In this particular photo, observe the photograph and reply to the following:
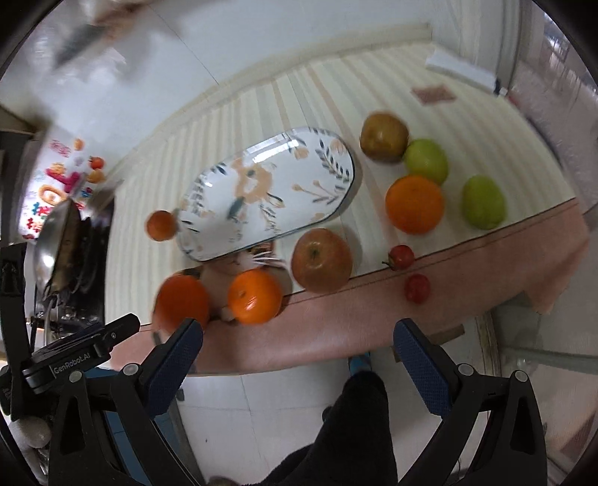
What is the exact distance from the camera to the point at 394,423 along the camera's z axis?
76.3 centimetres

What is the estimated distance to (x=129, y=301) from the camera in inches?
15.00

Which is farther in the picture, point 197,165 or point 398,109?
point 197,165

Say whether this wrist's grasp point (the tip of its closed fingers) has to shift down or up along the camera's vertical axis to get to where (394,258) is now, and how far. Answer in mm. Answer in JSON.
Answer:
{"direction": "up", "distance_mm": 31}

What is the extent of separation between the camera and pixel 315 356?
0.794 ft

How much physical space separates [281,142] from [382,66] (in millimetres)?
289

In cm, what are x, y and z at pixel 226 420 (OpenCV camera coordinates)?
(-40.1, 94.6, 101.4)

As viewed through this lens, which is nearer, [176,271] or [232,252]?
[232,252]

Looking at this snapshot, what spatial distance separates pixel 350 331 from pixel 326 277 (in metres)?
0.072

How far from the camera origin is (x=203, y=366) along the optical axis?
0.933 ft

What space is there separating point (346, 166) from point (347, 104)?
15.4 cm

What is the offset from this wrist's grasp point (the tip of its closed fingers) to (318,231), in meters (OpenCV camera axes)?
(0.020, -0.058, 0.094)

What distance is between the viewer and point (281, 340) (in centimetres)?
25.9

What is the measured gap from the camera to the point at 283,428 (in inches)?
36.08

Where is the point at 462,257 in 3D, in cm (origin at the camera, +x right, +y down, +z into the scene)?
(18.6, 0.4, 21.2)

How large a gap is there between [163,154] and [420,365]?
628mm

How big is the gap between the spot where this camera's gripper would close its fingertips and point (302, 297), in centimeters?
13.6

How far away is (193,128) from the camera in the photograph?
46.0 centimetres

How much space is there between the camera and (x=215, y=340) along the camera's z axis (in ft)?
0.944

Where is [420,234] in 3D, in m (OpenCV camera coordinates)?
(0.129, -0.019, 0.216)

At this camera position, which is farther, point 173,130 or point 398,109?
point 173,130

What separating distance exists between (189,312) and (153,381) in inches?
8.12

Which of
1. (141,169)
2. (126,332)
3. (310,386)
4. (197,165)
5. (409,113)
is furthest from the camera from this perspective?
(310,386)

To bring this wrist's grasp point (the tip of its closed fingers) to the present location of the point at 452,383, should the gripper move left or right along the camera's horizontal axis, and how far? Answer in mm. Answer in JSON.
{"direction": "right", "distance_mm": 52}

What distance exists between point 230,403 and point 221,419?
0.492 ft

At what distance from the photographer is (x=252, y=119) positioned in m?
0.388

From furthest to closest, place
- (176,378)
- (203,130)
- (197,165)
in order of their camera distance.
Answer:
(203,130) → (197,165) → (176,378)
